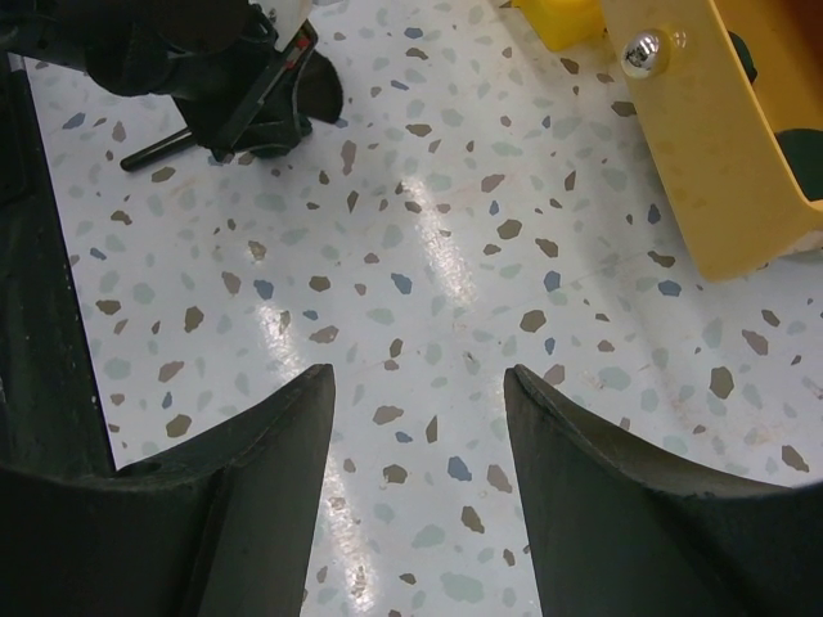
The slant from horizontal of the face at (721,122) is 87 deg.
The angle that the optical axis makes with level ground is 73 deg.
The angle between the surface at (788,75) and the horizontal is 2 deg.
